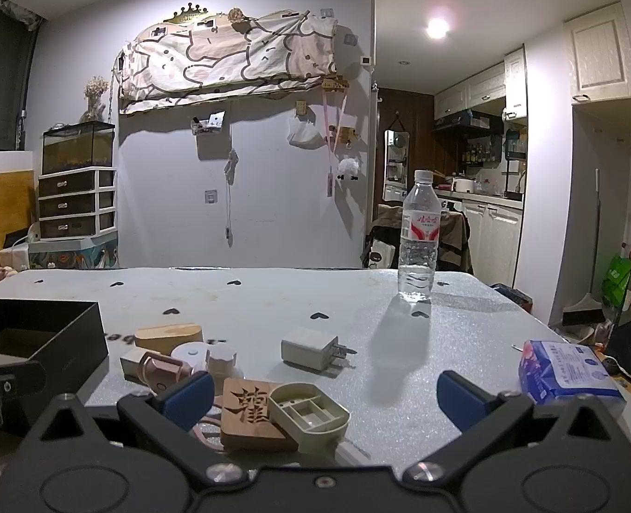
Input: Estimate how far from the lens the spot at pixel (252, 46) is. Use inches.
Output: roughly 49.1 inches
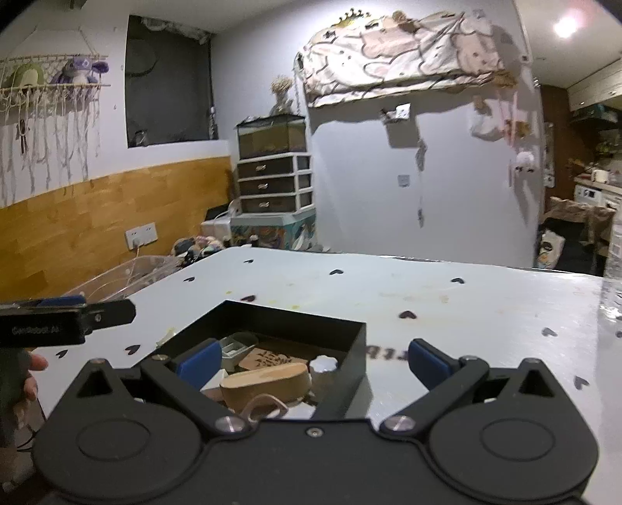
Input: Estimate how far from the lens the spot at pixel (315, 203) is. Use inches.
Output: roughly 59.0 inches
